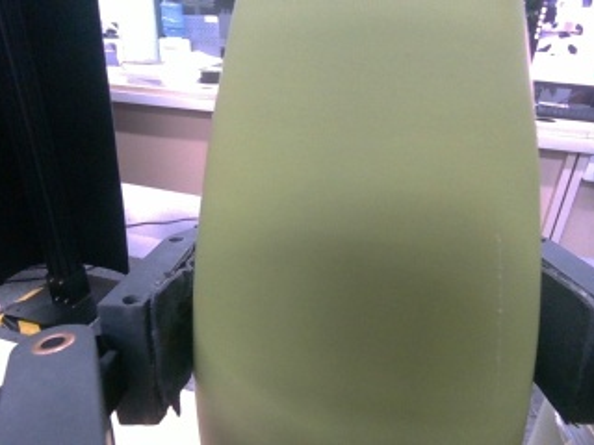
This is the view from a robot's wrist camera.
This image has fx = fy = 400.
Operator: Could you check which is nearer to the camera, the point at (x=145, y=114) or the point at (x=171, y=214)?
Robot: The point at (x=145, y=114)
Operator: Out of the point at (x=472, y=416) and the point at (x=117, y=267), which one is the farther away?
Robot: The point at (x=117, y=267)
Operator: From the camera's viewpoint, is the point at (x=203, y=143) closer in than the point at (x=77, y=201)? Yes or no?
Robot: No
Operator: Where along the depth axis is the point at (x=101, y=141), counting from the camera (feet)?
Robot: 4.0 ft
Operator: The point at (x=171, y=214) to the point at (x=101, y=141), how far (feet)?
Robot: 3.5 ft
